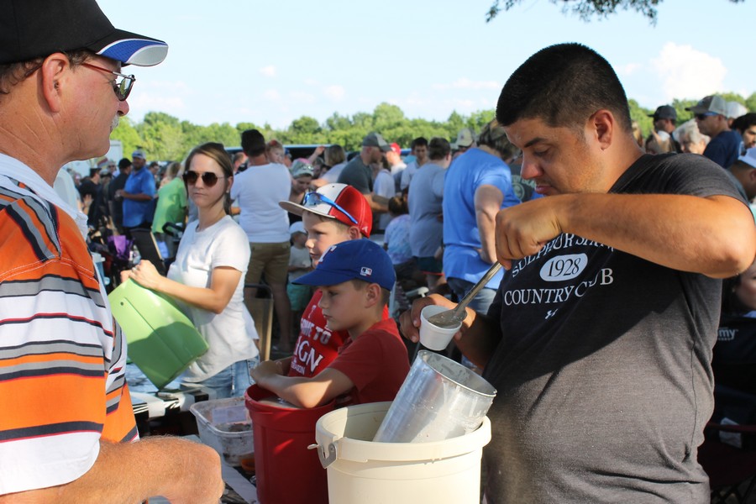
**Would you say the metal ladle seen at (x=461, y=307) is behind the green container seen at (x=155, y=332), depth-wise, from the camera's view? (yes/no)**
No

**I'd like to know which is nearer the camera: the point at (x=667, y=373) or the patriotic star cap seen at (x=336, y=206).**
The point at (x=667, y=373)

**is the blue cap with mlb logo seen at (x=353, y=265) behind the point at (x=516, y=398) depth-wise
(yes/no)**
Yes

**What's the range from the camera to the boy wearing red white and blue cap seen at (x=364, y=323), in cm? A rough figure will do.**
271 centimetres

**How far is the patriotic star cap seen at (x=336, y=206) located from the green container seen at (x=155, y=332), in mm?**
654 millimetres

